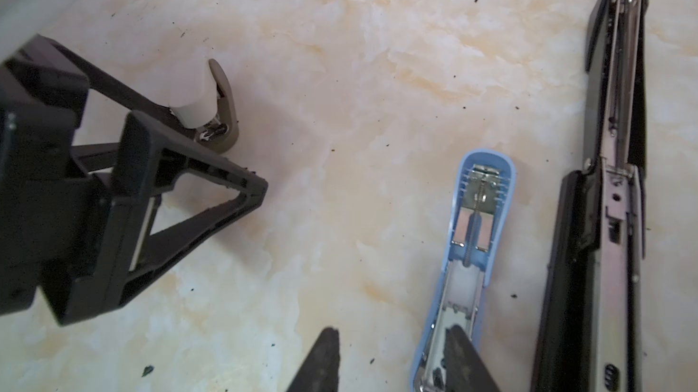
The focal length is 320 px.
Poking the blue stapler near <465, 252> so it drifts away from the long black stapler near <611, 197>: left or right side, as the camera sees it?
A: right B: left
A
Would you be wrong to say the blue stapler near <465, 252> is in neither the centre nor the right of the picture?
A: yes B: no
A
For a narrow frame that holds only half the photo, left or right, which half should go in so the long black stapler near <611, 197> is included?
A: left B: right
B
